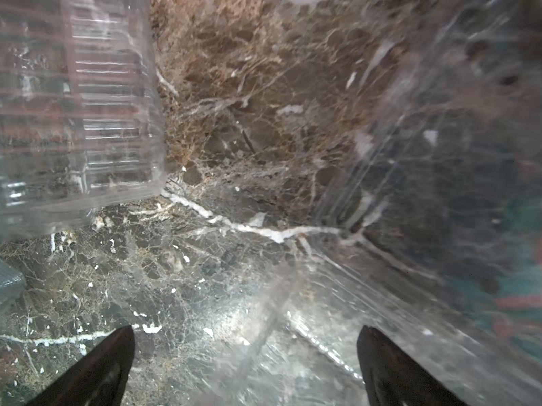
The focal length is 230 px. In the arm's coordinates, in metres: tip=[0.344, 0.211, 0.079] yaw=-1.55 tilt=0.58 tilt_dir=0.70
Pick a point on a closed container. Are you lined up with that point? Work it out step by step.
Closed container: at (44, 105)
Going straight down, the gripper lands at: (279, 288)
Offset right in the picture ≈ -0.242 m
Offset up in the picture ≈ 0.143 m
Picture right, in the arm's axes = (cos(yaw), sin(yaw)) = (cos(-1.55), sin(-1.55)) = (0.021, -1.000)
Picture up, in the arm's axes = (-sin(yaw), cos(yaw)) = (1.000, 0.021)
Move = offset right × picture right + offset up × picture up = -0.242 × (0.021, -1.000) + 0.143 × (1.000, 0.021) = (0.138, 0.245) m
Target = tip + move = (0.344, 0.211) + (0.138, 0.245) = (0.482, 0.456) m
Length of the move = √(0.138² + 0.245²) = 0.281 m
Lined up (within 0.02 m)? 0.281 ≥ 0.02, so no
